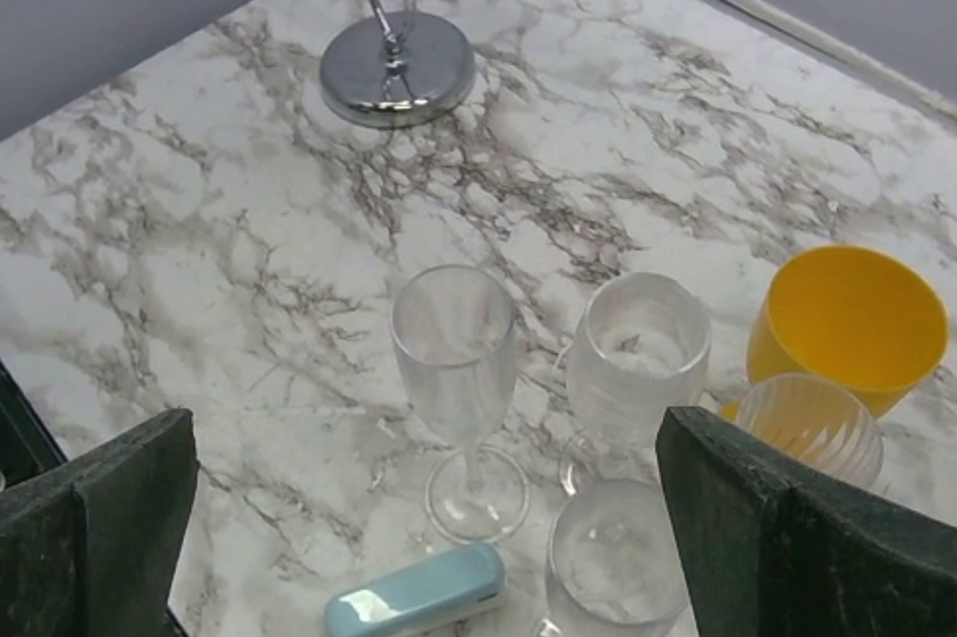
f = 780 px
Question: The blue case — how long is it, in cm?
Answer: about 10.5cm

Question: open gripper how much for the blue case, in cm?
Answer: about 3.7cm

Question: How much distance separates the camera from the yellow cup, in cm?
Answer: about 40.0cm

